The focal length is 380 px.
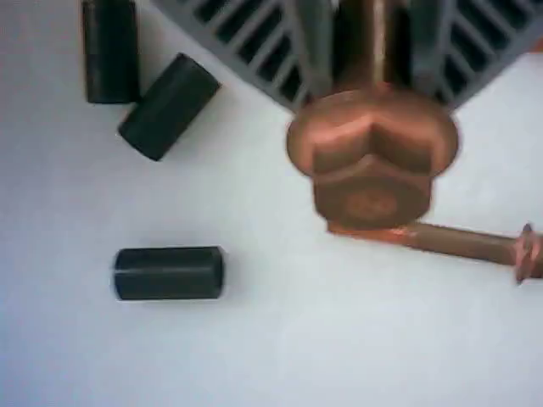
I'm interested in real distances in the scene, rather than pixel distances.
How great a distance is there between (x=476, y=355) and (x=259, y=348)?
6.30 inches

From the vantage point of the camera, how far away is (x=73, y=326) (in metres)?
0.271

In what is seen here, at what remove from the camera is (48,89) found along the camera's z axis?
270 mm

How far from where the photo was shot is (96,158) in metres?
0.273

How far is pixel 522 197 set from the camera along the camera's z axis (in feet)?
0.935

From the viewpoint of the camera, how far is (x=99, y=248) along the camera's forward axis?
272mm

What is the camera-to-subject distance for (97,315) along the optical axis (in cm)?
27.2

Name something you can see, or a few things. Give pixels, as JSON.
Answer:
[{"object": "copper bolt", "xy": [371, 162]}]

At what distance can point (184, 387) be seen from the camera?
275mm

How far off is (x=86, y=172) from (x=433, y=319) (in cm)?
27.0

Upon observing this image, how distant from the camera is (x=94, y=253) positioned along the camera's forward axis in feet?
0.892

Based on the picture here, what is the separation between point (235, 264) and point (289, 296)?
45mm

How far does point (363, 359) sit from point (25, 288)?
24.4 cm

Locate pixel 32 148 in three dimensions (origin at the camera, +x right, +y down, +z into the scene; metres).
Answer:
(-0.160, -0.035, 0.270)

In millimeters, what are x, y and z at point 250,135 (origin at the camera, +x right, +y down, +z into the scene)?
(-8, -46, 278)
